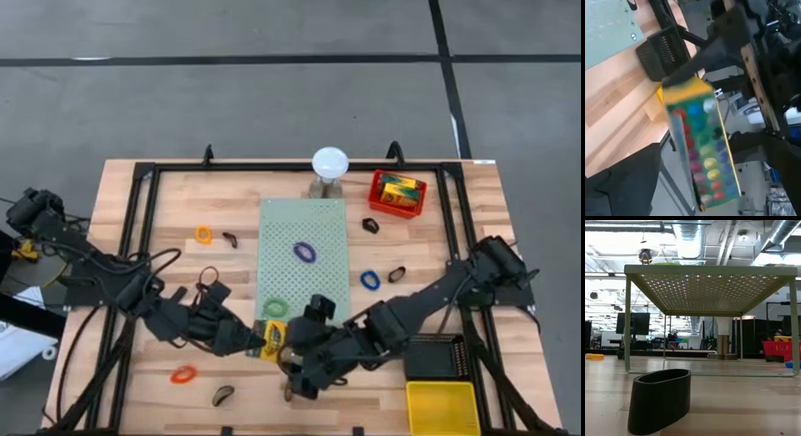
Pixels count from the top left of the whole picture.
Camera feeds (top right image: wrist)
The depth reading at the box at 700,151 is 11 cm.
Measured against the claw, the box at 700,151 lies left.
